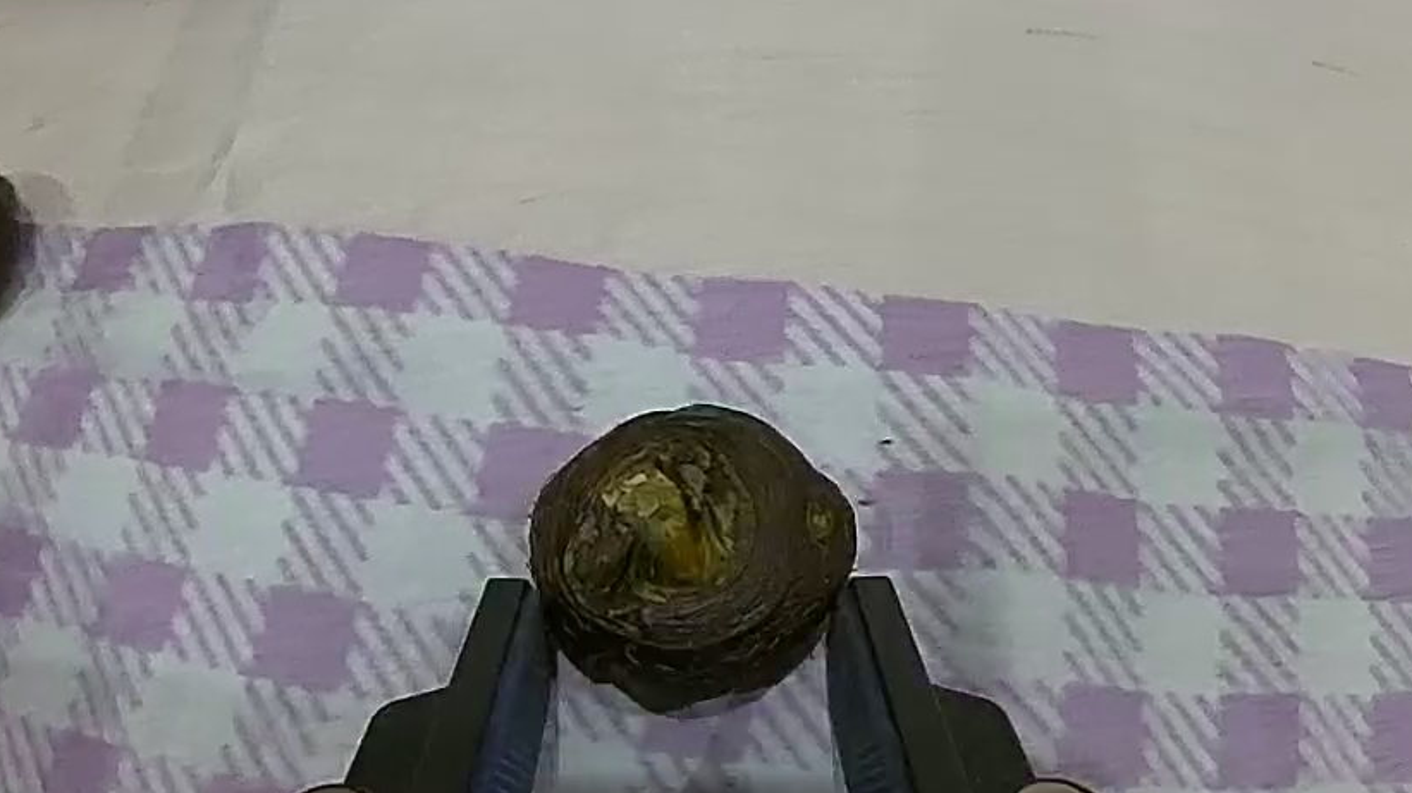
Which direction must the lilac checked cloth at pixel (95,599) be moved, horizontally, to be centred in the photograph?
Right
Compared to the lilac checked cloth at pixel (95,599), is the dark brown wrinkled fruit at pixel (688,544) more to the left or to the right in this photo?
Right
Does the dark brown wrinkled fruit at pixel (688,544) measure wider than 5.4 centimeters?
No
